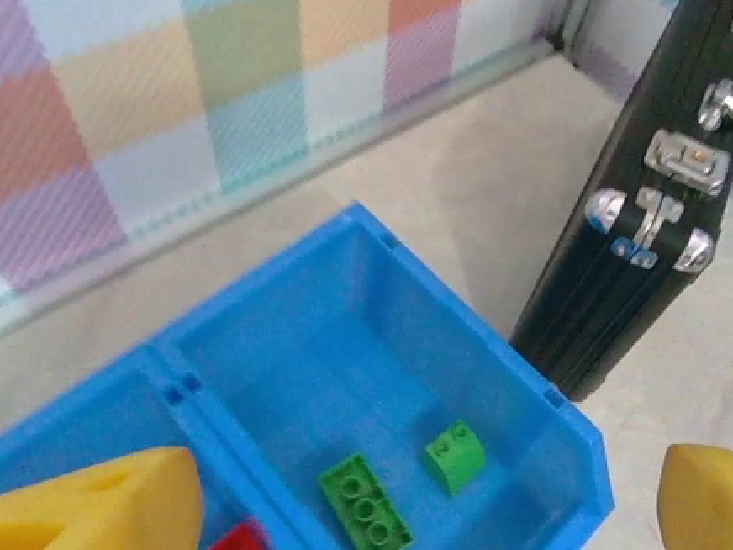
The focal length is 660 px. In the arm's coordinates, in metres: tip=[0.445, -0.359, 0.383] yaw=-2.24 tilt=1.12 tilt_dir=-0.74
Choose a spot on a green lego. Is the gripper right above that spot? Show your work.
Green lego: at (374, 525)
Going straight down, the gripper lands: below the image
Error right in the image ~ 0.014 m
Error up in the image ~ 0.074 m
Image right, in the arm's axes = (cos(yaw), sin(yaw)) = (cos(-2.24), sin(-2.24)) = (-0.620, -0.784)
Image up, in the arm's axes = (-sin(yaw), cos(yaw)) = (0.784, -0.620)
Move = error right * image right + error up * image up = 0.014 * (-0.620, -0.784) + 0.074 * (0.784, -0.620) = (0.049, -0.057) m
Goal = tip + move = (0.445, -0.359) + (0.049, -0.057) = (0.494, -0.416) m
Length of the move = sqrt(0.049**2 + (-0.057)**2) = 0.075 m
Lined up (within 0.02 m)? 0.075 >= 0.02, so no
